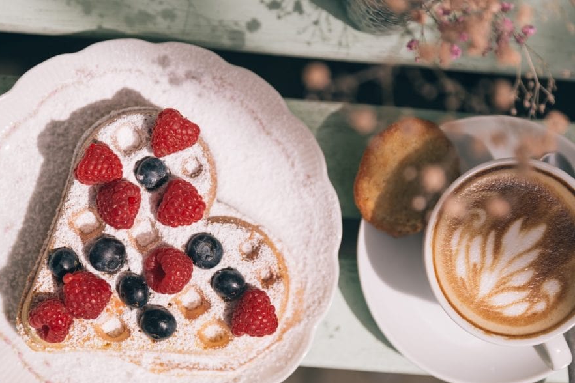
Please work out how wide the heart-shaped waffle is. Use millimetres. Digits only. Answer: 136
Measure how far the muffin near (404, 176) and the heart-shaped waffle near (143, 238) are from each other. Use millimetres. Digits only. Answer: 133
Grasp planning: width of the muffin in millimetres? Digits only. Answer: 59
How wide is the raspberry near (167, 270), for grasping purposes in millimetres? Digits only. Answer: 22
Checking: how far is the muffin from my camera right now in millimetres? Digits only. Answer: 375
